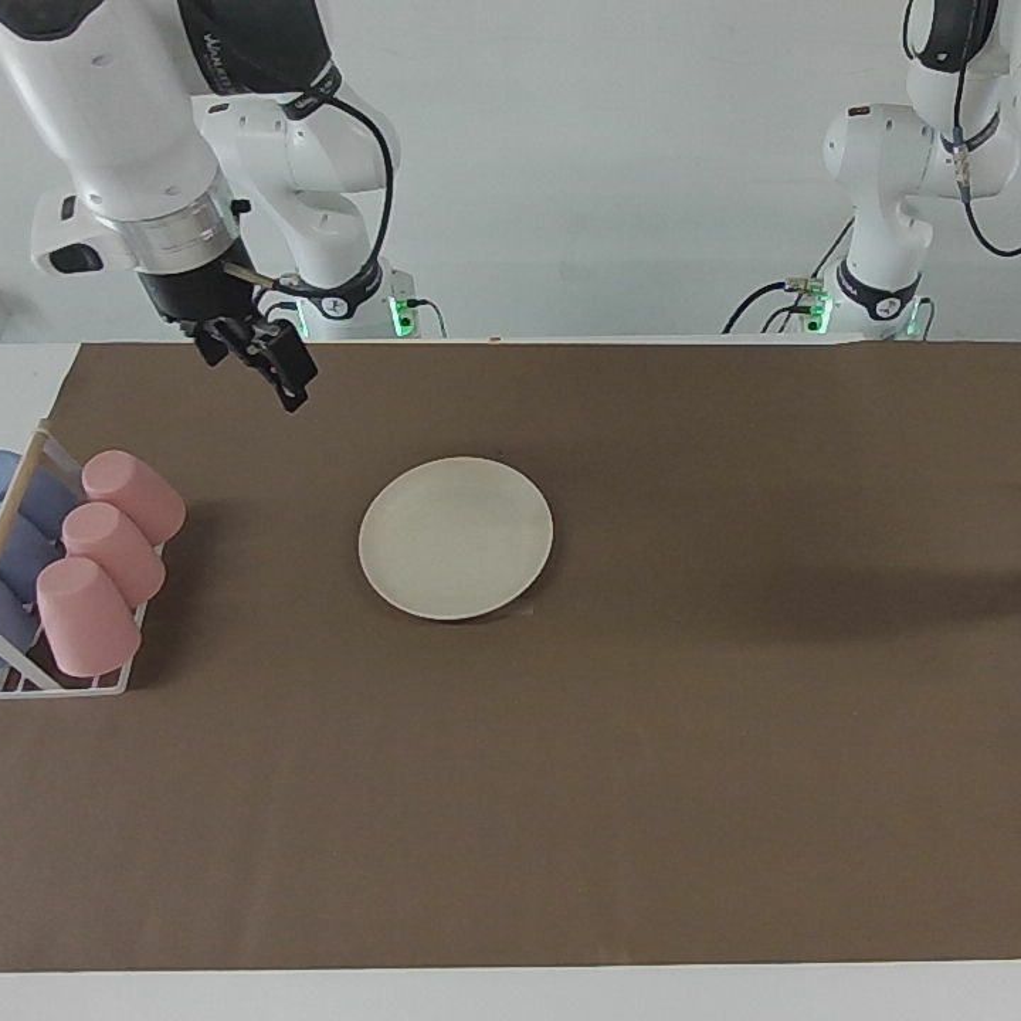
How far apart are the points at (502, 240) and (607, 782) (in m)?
1.30
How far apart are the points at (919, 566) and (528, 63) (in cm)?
112.7
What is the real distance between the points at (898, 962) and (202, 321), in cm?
79.6
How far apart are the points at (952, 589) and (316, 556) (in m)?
0.75
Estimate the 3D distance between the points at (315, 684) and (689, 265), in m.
1.32
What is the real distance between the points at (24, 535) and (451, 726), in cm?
47.4
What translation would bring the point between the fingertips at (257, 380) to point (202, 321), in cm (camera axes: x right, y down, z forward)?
0.8, -2.6, -11.8
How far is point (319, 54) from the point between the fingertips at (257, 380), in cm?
28.4
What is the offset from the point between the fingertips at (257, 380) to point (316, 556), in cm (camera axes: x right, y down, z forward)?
-4.3, 16.6, 27.8
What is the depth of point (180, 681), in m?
0.94
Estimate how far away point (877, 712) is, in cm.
93.0
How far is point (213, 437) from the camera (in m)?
1.14
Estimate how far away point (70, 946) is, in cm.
78.7
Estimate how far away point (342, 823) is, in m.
0.85
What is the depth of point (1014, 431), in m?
1.16
